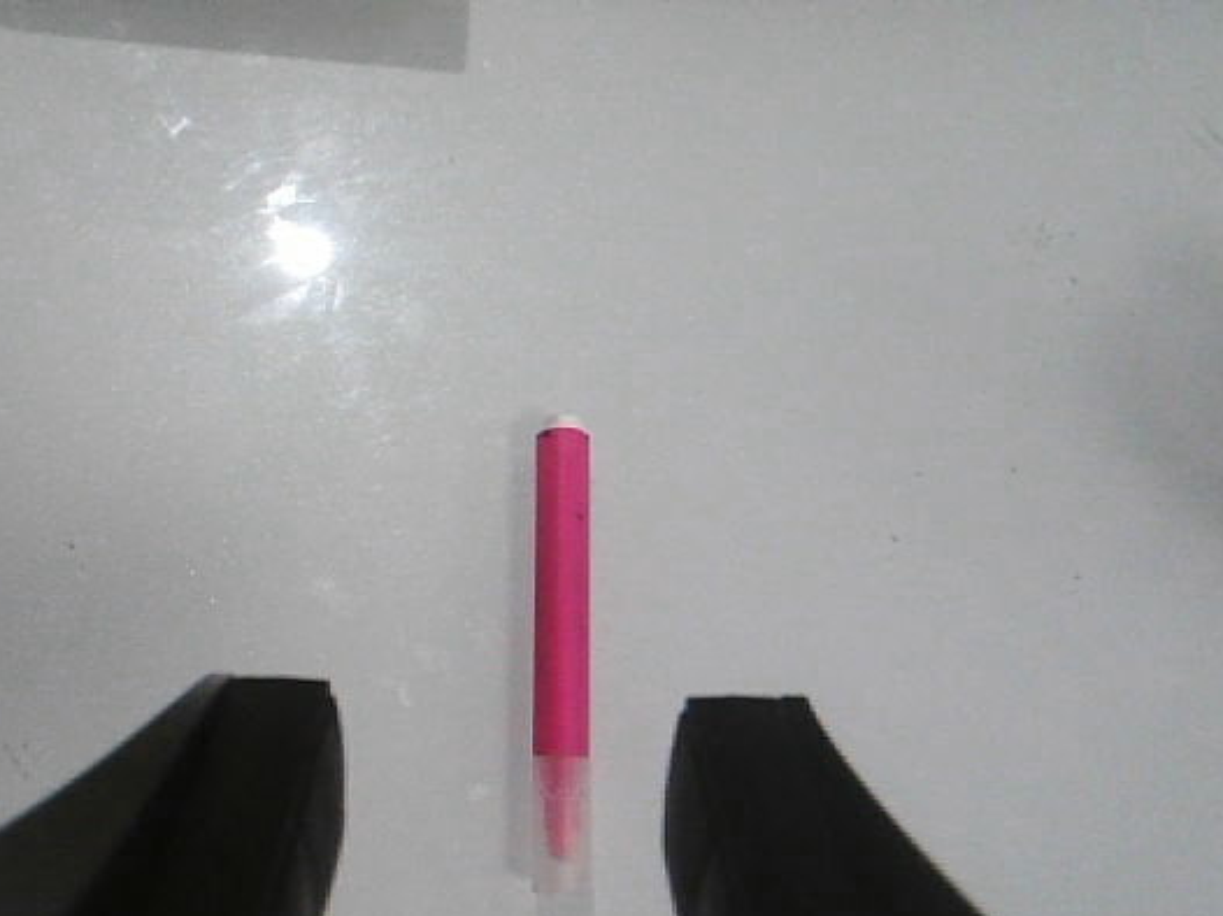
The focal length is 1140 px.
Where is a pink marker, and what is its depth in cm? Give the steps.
Pixel: (559, 719)
Opposite edges: (561, 417), (561, 889)
Apparent size = 889 - 417 = 472 px
Real size: about 13.1 cm
Distance from the camera = focal length * real size / apparent size = 1140 * 13.1 / 472 = 31.6 cm
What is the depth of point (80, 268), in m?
0.345
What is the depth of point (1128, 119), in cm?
37.9
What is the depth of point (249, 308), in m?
0.345
